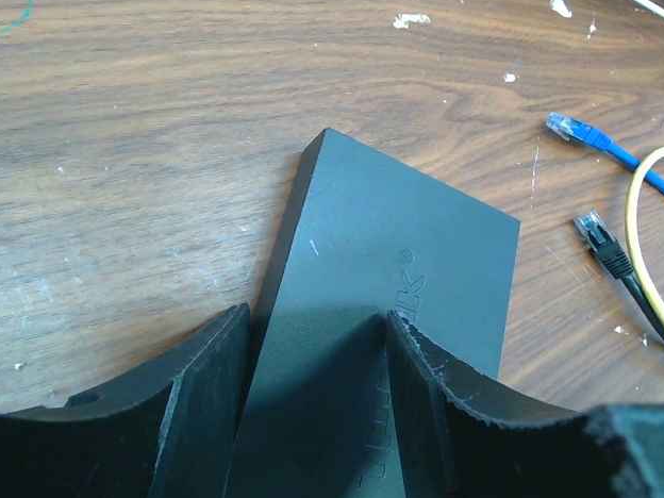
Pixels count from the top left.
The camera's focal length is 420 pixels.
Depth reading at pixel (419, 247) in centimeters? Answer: 15.9 centimeters
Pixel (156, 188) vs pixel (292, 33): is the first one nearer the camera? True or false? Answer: true
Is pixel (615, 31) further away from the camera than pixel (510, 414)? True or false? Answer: true
